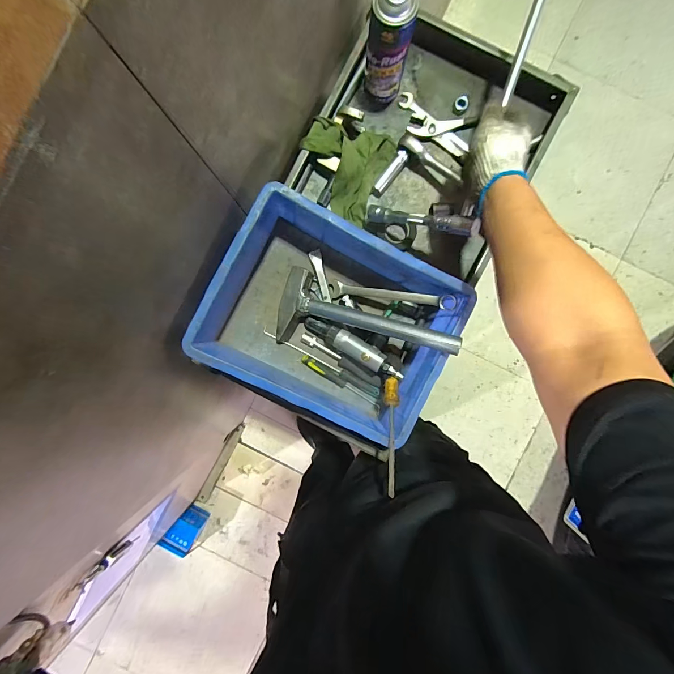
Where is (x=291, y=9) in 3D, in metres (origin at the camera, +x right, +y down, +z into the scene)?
(-0.049, -0.359, 0.377)

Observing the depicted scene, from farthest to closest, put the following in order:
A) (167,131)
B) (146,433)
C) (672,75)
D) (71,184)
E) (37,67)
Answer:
(672,75), (146,433), (167,131), (71,184), (37,67)

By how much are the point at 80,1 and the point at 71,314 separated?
8.03 inches

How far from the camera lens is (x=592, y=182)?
126.1 centimetres

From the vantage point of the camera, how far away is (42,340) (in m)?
0.268

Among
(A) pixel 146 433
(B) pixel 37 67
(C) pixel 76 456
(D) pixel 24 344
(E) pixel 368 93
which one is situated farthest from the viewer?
(E) pixel 368 93

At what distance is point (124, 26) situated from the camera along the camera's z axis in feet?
0.717

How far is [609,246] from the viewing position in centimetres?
128.6

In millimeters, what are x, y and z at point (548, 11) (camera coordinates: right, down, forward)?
(767, -1181, 1244)

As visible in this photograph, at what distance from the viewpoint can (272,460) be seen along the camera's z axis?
1349mm

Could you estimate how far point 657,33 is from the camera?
4.071 feet

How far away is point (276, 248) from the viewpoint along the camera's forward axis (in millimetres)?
575

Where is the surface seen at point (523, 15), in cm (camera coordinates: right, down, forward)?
(66.5, -114.9, 122.6)

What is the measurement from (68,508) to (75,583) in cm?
30.6

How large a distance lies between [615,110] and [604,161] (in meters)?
0.178

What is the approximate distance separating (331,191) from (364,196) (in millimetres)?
58

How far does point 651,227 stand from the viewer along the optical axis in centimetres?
126.9

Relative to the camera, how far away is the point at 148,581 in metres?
1.360

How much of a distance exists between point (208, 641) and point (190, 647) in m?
0.074

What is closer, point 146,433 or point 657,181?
point 146,433

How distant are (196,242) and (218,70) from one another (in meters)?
0.176

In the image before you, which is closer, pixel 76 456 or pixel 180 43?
pixel 180 43

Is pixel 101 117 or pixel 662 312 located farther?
pixel 662 312
